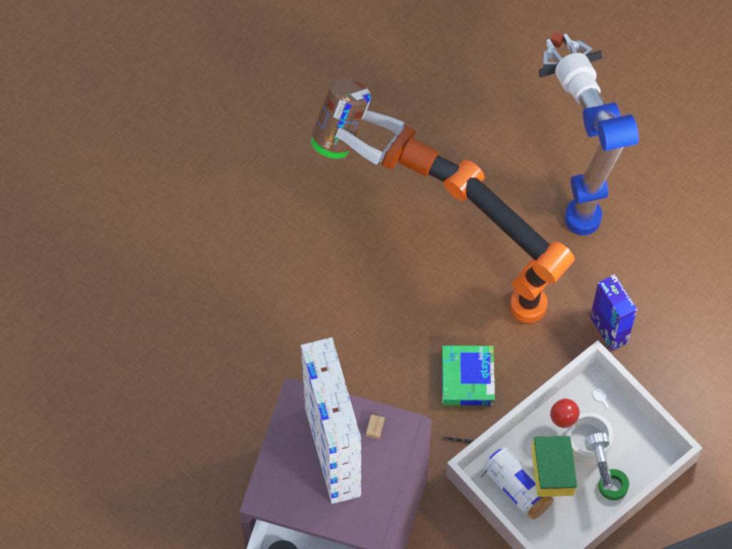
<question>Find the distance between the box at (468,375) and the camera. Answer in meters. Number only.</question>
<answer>4.40</answer>
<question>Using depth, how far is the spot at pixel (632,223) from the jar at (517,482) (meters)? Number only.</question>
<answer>0.65</answer>
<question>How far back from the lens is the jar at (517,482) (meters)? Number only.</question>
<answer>4.27</answer>
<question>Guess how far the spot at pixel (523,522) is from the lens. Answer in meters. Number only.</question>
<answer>4.30</answer>
